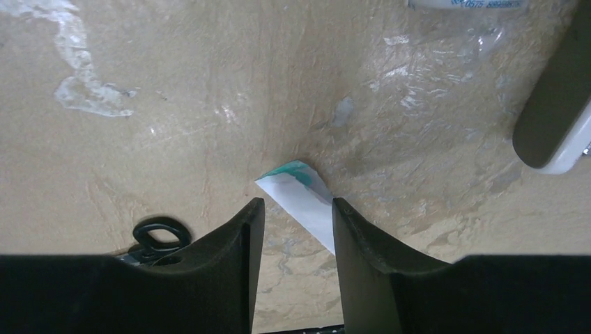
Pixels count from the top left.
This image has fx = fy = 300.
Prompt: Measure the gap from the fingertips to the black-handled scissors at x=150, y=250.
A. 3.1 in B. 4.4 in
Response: B

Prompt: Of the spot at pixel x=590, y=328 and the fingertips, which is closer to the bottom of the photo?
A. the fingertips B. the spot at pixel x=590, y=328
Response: B

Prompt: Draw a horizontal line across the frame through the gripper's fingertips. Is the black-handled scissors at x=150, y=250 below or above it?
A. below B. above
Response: A

